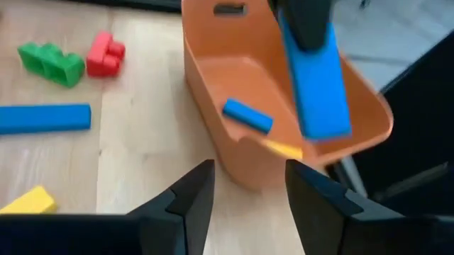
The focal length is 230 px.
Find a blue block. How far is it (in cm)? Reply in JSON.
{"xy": [47, 117], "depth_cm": 25.7}
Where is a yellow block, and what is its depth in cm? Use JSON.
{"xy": [35, 202], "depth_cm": 20.8}
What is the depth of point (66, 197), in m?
0.230
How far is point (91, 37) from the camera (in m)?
0.363
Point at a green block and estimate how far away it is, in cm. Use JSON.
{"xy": [60, 68], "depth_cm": 28.0}
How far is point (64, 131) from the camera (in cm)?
26.7
